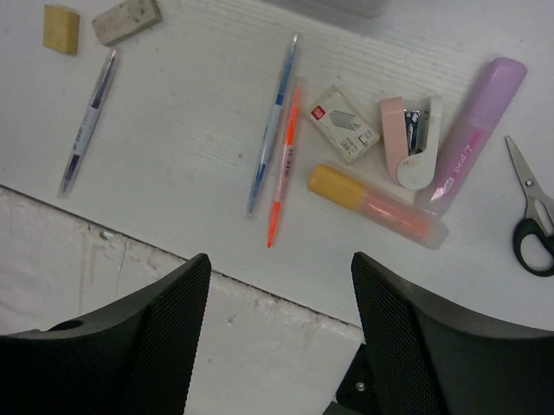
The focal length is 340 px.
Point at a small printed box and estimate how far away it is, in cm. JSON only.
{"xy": [335, 117], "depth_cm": 25.0}
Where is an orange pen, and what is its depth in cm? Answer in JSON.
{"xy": [287, 155], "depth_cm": 27.4}
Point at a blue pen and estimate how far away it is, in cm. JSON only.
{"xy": [270, 136], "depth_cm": 27.2}
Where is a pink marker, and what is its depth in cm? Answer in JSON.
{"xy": [495, 90], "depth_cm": 22.6}
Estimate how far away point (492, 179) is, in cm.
25.8
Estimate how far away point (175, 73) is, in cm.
27.6
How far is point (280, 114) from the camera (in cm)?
26.9
